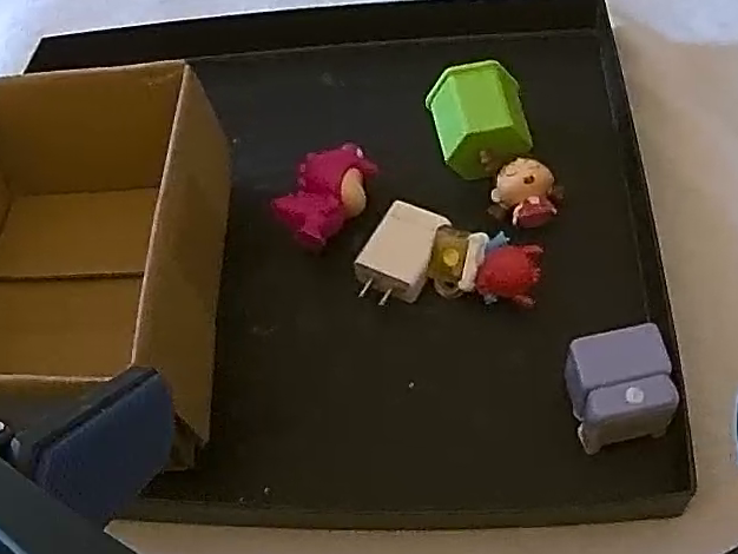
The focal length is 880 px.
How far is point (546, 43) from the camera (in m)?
0.58
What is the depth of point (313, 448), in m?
0.40
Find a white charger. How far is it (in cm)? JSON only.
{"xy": [400, 255], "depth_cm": 45.7}
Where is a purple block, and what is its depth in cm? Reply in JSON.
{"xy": [620, 369], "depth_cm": 38.0}
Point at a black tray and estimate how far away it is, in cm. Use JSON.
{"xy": [637, 215], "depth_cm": 47.1}
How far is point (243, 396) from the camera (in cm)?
42.3
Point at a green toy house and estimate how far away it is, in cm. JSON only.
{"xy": [479, 117], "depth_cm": 48.5}
